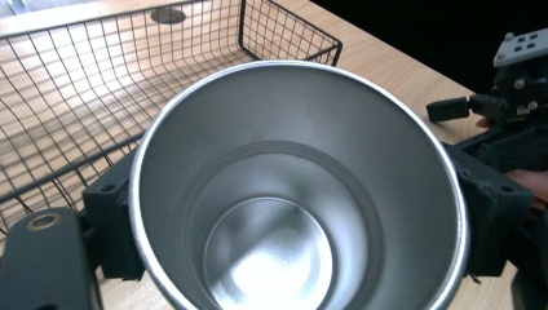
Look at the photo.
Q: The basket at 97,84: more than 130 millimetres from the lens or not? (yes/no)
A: yes
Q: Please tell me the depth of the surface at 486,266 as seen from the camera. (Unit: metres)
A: 0.069 metres
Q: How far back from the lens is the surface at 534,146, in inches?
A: 8.3 inches
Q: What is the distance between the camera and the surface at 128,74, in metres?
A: 0.316 metres
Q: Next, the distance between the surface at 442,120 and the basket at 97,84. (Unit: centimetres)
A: 39.1 centimetres
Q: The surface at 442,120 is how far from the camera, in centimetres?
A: 32.7 centimetres
